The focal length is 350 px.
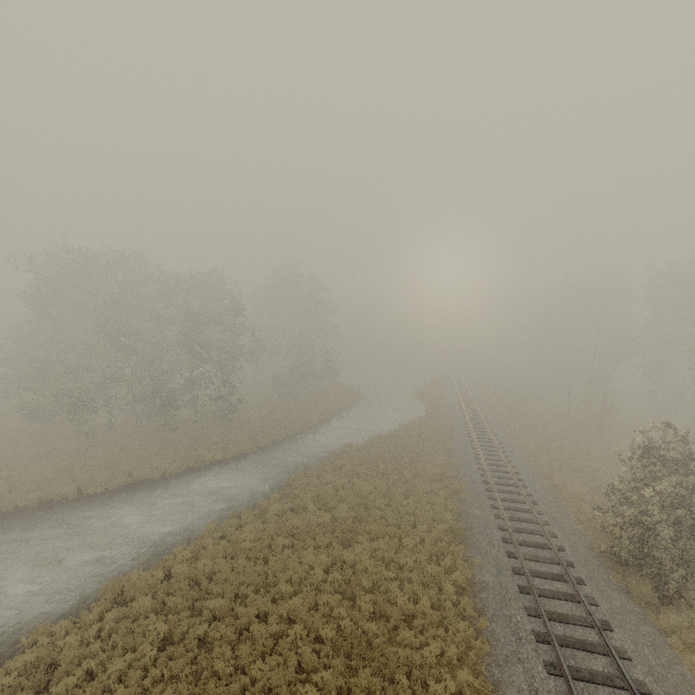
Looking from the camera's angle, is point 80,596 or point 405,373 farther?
point 405,373

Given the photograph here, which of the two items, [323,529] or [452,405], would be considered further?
[452,405]

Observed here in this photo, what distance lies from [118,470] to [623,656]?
2636 centimetres

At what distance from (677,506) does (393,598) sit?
11.1 m

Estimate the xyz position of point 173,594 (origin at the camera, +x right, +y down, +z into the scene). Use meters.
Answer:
(-6.54, 9.27, 13.04)

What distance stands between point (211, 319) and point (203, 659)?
27.0 metres

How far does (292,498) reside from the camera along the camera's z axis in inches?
757

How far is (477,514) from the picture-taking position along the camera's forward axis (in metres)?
18.0

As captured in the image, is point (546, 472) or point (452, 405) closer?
point (546, 472)

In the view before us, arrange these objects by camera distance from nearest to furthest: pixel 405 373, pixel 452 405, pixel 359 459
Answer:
pixel 359 459 → pixel 452 405 → pixel 405 373

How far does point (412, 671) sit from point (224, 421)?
1074 inches

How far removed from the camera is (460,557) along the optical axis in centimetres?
1500

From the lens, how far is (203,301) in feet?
104

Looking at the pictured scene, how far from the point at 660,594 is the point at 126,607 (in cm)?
1964

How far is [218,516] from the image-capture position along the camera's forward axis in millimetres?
18641

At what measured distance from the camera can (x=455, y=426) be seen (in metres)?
33.7

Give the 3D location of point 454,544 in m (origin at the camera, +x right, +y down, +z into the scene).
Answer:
(4.84, 8.92, 15.73)

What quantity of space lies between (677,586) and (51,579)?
25.0 m

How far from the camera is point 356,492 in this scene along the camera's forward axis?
20703 mm

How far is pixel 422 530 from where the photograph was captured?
16812mm

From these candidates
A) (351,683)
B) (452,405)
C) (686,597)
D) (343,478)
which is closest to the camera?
(351,683)
